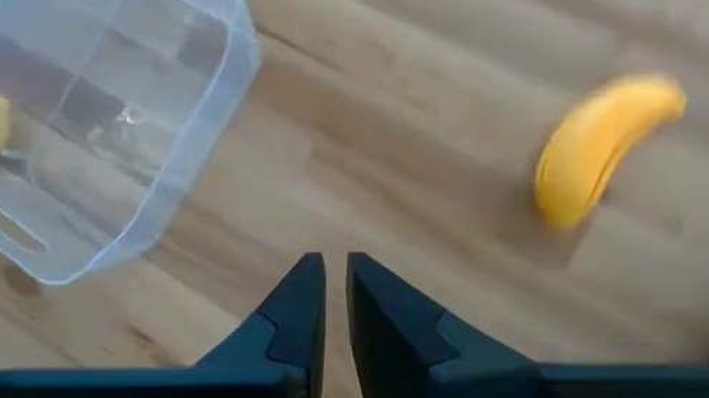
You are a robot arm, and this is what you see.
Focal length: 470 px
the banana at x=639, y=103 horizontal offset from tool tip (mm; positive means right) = 183
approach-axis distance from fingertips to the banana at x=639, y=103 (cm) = 16.3
